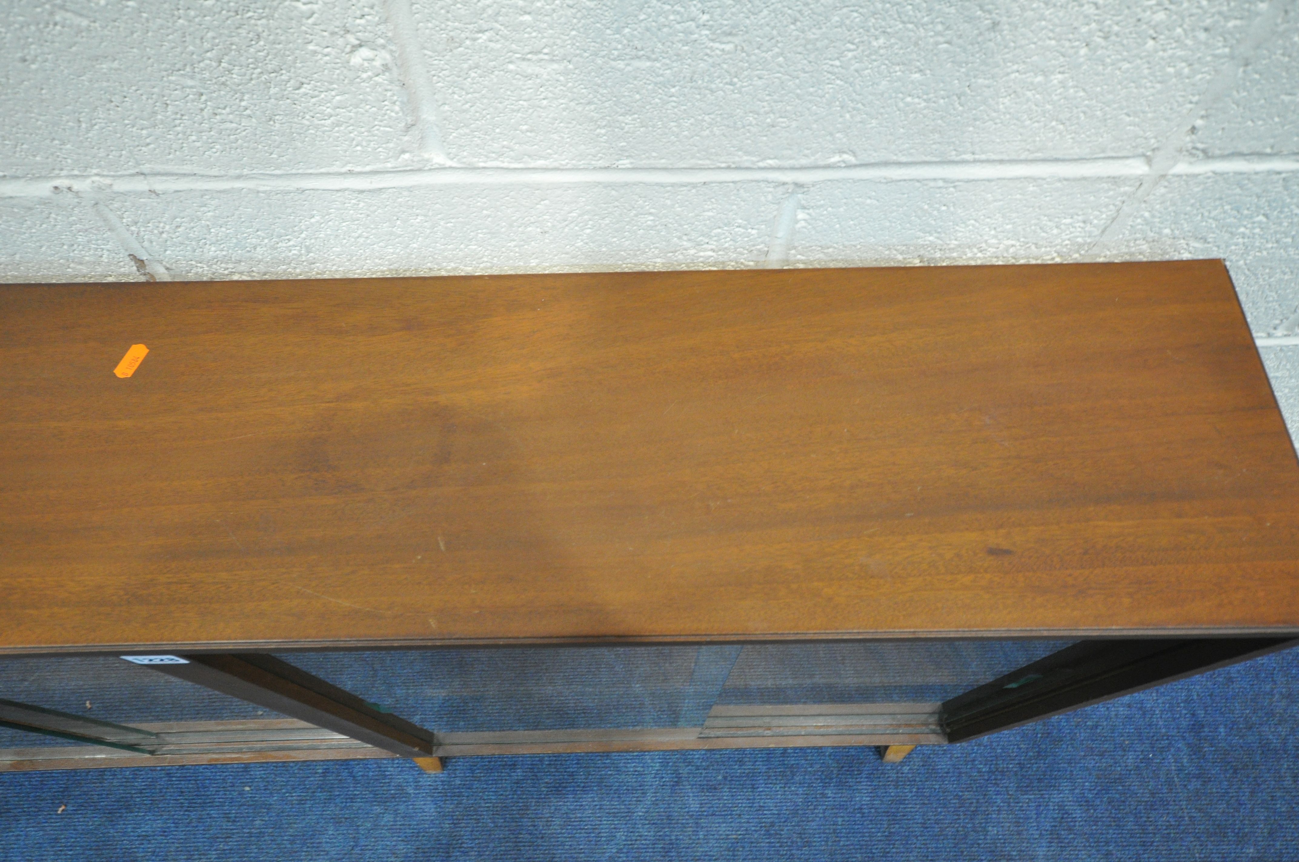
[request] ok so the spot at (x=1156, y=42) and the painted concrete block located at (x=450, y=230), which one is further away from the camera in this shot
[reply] The painted concrete block located at (x=450, y=230).
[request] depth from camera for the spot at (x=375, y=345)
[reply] Roughly 22.0 inches.
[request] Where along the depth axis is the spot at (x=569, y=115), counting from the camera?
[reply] Roughly 19.8 inches.
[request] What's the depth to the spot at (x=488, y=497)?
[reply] Roughly 20.0 inches.
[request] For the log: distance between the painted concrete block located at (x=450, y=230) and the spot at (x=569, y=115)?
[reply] Roughly 4.9 inches.
